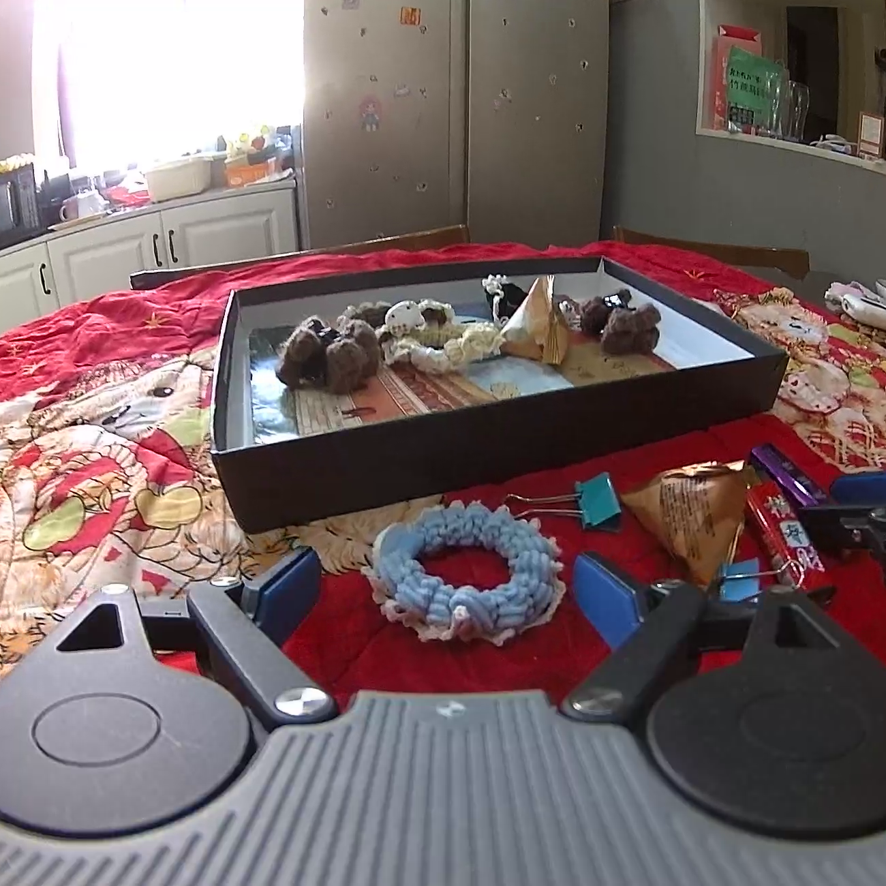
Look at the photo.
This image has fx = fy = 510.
If the aim is to nudge the gold triangular packet at <690, 506> so it ends up nearer the blue-and-cream knitted scrunchie at <512, 542>, should the gripper contact the gold triangular packet at <690, 506> on its left or right side from the camera's perspective?
a) right
b) left

a

Suppose the blue-and-cream knitted scrunchie at <512, 542> leans over sideways onto the gold triangular packet at <690, 506>. Which side of the blue-and-cream knitted scrunchie at <512, 542> should be propped, right or left, camera's view?
a) right
b) left

a

